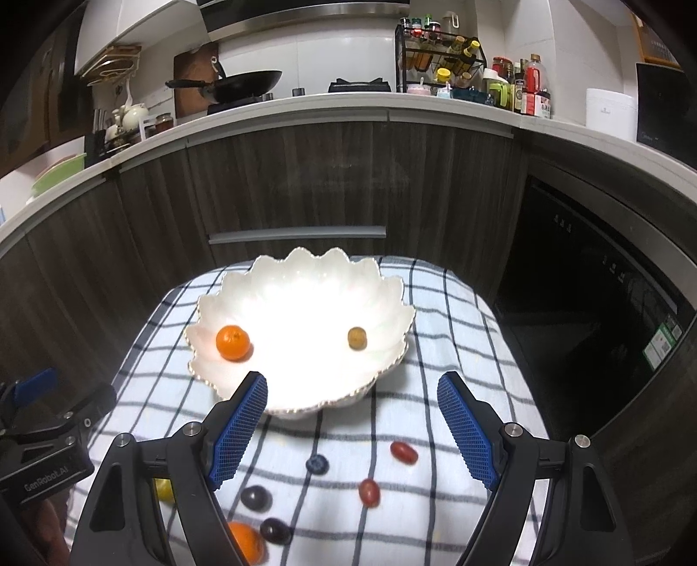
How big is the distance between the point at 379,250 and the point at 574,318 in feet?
1.925

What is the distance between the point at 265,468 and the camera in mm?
223

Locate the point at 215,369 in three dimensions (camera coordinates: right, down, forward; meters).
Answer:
(-0.166, 0.083, 0.285)

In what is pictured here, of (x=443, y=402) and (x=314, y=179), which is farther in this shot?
(x=314, y=179)

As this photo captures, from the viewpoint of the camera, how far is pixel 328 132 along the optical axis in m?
0.594

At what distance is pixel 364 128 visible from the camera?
1.919 feet

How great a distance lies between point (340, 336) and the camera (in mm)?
362

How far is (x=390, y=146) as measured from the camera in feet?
2.016

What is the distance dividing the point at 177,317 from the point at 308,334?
0.247m

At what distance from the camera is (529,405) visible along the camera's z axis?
248 mm

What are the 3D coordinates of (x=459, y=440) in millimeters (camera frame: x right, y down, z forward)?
(39, 52, 84)

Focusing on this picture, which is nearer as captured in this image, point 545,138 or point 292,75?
point 545,138

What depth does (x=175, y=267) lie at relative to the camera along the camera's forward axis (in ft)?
2.862

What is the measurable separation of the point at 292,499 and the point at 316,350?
192mm

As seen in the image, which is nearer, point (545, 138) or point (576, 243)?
point (576, 243)

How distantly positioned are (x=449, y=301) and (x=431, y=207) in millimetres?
416

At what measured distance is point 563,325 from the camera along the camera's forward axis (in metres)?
0.487
